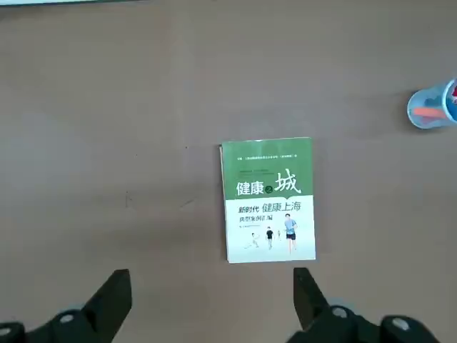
the book at (x=267, y=173) real width (mm): 174
